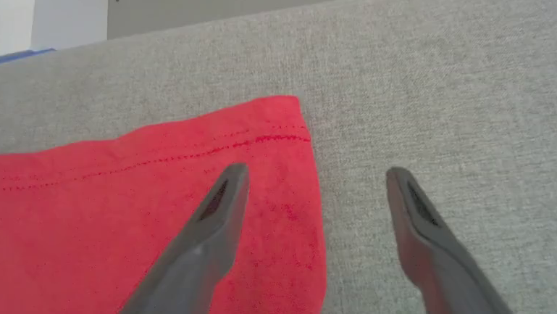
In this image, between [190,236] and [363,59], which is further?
[363,59]

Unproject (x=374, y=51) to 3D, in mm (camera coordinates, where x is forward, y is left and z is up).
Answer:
(174, -48, 53)

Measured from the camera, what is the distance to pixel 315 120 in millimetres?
167

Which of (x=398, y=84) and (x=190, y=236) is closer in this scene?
(x=190, y=236)

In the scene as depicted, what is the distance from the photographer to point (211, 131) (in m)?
0.17

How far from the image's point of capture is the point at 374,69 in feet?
0.56

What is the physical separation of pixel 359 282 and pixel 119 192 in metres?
0.12

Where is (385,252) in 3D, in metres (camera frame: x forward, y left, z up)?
(0.141, -0.043, -0.038)

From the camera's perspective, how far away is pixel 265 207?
15.3 centimetres

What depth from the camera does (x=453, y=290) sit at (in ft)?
0.22

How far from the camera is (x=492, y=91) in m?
0.15

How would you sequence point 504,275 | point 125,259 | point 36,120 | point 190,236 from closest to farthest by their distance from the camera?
point 190,236 → point 504,275 → point 125,259 → point 36,120

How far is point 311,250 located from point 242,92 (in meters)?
0.09

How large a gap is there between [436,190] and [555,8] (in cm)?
11.2

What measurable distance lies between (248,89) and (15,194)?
0.419 ft

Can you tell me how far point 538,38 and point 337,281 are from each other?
0.15 meters

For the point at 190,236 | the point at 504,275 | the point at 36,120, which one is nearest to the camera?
the point at 190,236

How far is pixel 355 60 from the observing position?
0.17 meters

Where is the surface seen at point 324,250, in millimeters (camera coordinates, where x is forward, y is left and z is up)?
(146, -19, -38)

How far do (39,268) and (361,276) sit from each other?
0.14m

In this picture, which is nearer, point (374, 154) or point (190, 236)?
point (190, 236)

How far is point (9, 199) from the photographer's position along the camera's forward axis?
0.608 feet

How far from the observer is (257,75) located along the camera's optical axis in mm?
183
